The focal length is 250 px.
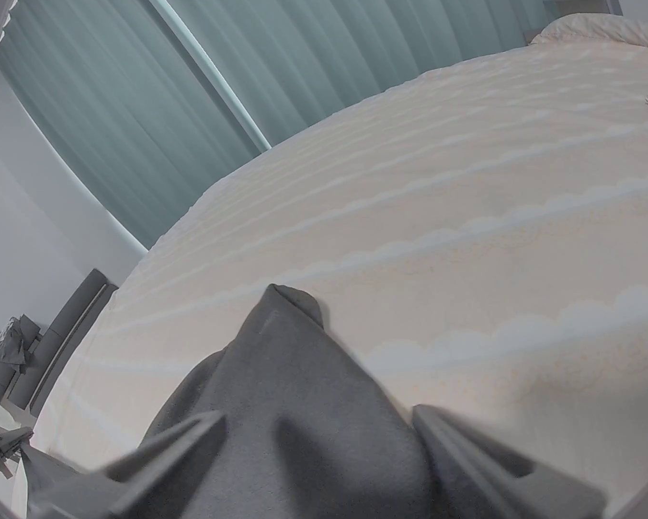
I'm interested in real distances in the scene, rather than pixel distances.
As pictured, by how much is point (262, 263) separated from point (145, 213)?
6.646 ft

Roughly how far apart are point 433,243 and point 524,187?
81mm

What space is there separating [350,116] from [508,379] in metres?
0.742

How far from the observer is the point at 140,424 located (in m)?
0.147

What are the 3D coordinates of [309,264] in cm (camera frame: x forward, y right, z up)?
(19.7, -1.2, -0.4)

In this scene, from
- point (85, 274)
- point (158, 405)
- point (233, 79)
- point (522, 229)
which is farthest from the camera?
point (85, 274)

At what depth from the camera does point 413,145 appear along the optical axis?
0.914ft

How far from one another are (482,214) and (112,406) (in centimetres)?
38.7

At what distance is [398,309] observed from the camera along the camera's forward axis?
0.125 m

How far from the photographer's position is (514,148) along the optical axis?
17.9 cm

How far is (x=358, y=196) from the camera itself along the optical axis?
245 millimetres

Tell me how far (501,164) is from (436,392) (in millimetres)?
184

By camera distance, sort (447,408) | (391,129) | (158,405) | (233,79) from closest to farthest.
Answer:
(447,408) < (158,405) < (391,129) < (233,79)

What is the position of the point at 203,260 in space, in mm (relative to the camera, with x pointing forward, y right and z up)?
(354, -183, 1)

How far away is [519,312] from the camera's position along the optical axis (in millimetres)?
91

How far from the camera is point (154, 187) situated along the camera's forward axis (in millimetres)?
1535

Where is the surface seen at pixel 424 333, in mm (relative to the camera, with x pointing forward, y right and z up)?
(108, 47, -33)

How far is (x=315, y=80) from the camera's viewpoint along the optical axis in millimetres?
1041

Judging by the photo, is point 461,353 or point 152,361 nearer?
point 461,353

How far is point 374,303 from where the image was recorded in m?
0.136

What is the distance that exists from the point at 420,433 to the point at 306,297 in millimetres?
108

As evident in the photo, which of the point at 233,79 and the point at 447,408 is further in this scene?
the point at 233,79

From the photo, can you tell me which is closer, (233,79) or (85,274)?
(233,79)
